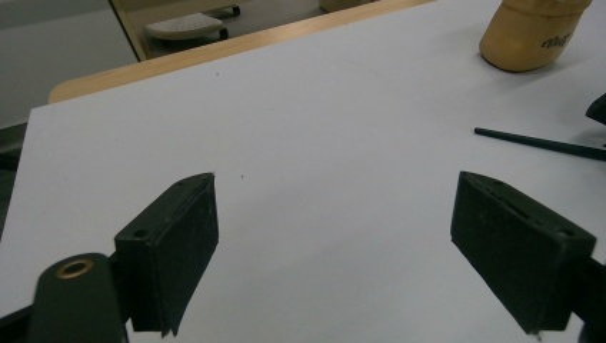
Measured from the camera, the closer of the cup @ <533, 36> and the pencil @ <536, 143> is the pencil.
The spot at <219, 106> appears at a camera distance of 33 cm.
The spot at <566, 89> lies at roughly 31 cm from the camera.
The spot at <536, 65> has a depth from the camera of 33 cm.
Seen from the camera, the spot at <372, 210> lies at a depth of 23 cm.
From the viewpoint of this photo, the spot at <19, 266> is 21 cm away.
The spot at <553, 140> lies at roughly 26 cm from the camera.
